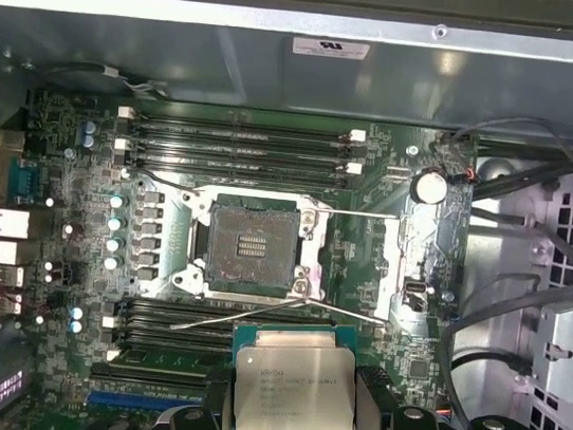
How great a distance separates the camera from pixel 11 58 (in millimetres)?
213

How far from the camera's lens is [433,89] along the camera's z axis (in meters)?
0.206

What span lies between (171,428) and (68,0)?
5.13 inches

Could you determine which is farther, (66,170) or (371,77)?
(66,170)

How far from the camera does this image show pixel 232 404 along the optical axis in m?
0.142

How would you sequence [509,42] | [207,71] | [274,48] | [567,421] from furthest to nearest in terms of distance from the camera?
[567,421] > [207,71] > [274,48] > [509,42]

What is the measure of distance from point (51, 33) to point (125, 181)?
0.113 metres

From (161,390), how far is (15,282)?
4.75 inches

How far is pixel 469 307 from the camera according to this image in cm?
30.1

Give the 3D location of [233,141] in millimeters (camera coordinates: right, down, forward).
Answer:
(-36, -49, 279)

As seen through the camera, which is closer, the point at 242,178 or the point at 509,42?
the point at 509,42

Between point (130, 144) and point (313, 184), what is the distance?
0.122 m

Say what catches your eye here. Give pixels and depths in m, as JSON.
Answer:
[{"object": "cpu", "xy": [294, 400], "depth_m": 0.144}, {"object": "empty socket", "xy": [251, 246], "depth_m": 0.280}]

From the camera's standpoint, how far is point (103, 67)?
22.9 centimetres

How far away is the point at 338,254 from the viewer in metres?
0.285

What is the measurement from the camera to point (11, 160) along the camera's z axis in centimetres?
26.5

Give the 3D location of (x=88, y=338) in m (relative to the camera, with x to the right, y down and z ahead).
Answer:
(-0.137, 0.086, 0.281)

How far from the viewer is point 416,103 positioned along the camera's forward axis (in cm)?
23.6
